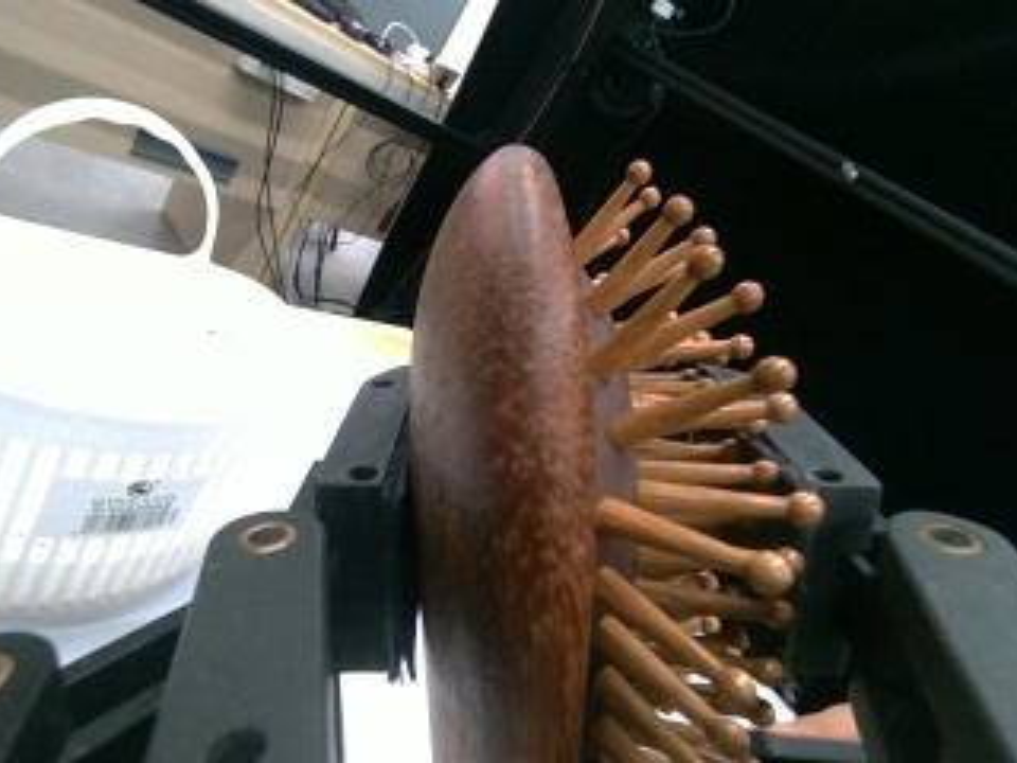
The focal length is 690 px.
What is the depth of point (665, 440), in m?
0.101
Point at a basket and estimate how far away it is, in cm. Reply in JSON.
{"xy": [84, 468], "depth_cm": 21.5}
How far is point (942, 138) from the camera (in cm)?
107.3
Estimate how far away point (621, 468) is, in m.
0.090
